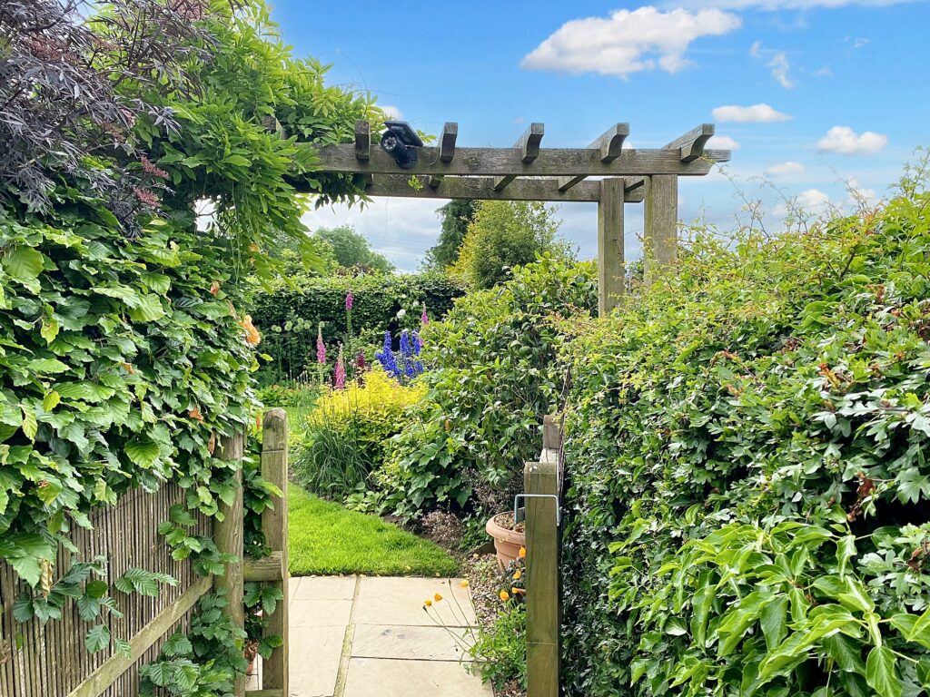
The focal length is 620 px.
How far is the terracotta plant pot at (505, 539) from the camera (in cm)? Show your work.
Edge pixels: (505, 512), (505, 568)
Real size ≈ 32.7 cm
Size in pixels = 568 - 512 = 56 px
Depth = focal length × real size / size in pixels = 620 × 32.7 / 56 = 362.0 cm
